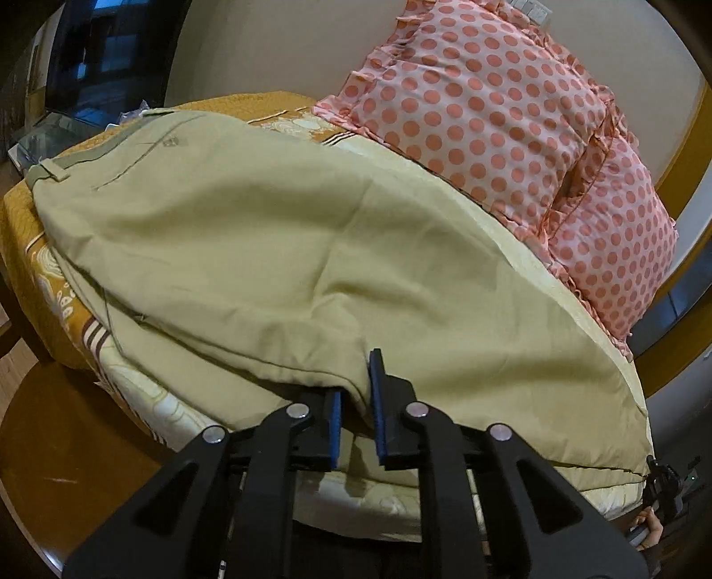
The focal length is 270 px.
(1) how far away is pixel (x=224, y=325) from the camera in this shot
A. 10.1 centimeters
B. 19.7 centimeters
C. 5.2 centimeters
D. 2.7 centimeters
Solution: A
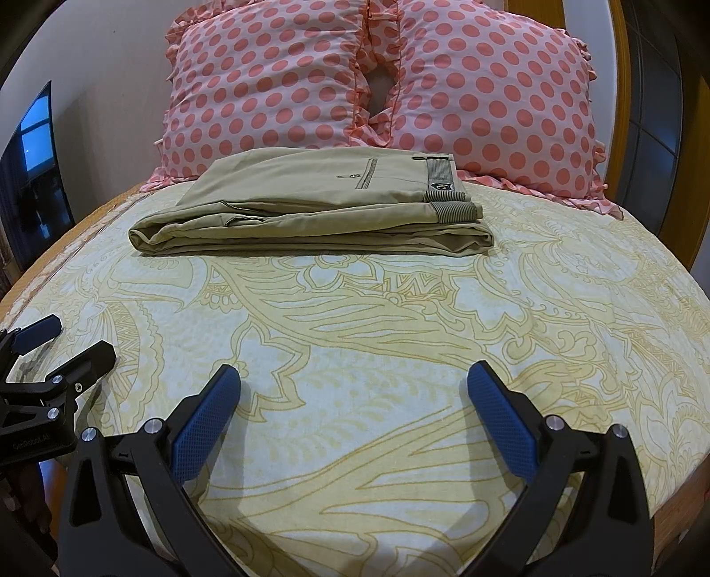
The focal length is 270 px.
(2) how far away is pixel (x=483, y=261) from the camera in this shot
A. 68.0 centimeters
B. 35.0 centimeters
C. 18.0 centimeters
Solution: C
